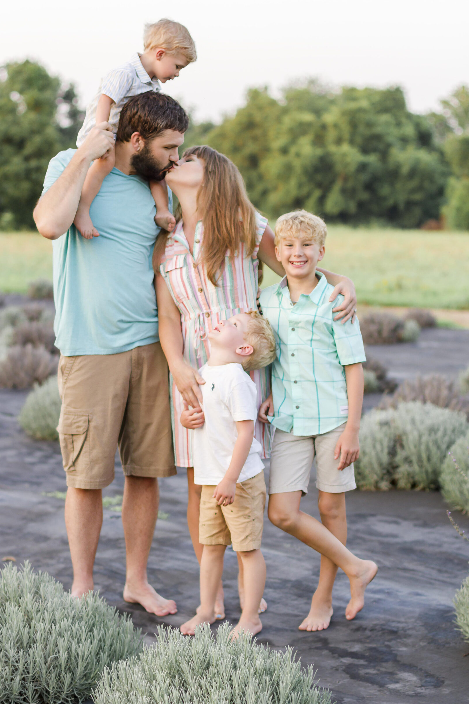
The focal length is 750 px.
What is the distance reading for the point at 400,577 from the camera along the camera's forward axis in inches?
161

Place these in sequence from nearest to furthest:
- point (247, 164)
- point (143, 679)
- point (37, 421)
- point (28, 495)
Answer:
point (143, 679)
point (28, 495)
point (37, 421)
point (247, 164)

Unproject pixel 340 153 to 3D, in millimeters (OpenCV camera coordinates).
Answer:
(6122, -11479, 43377)

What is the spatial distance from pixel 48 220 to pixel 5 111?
44.5 m

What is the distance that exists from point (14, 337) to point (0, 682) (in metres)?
10.4

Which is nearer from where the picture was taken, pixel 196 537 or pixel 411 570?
pixel 196 537

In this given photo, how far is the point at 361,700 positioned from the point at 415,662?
1.41 feet

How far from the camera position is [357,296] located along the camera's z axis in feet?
77.7

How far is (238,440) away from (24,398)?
23.0 feet

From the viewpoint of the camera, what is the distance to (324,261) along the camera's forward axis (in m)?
29.1

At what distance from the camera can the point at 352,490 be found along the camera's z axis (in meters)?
6.04

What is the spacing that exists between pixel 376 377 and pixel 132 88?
7.70 m

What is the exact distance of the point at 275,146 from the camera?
4791cm

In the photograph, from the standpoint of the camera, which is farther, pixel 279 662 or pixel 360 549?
pixel 360 549

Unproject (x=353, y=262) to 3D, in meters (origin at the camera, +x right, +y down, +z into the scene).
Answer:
(4.73, -3.55, 29.80)

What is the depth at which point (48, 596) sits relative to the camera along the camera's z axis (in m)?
2.88

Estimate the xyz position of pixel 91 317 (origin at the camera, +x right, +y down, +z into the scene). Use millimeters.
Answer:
(-640, -153, 3348)

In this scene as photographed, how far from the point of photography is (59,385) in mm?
3488

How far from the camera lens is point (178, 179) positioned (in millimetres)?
3314

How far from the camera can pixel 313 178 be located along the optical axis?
146ft

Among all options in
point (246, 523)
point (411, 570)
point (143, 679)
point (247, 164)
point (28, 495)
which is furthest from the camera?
point (247, 164)

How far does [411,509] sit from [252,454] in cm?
263

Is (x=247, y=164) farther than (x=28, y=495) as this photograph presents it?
Yes
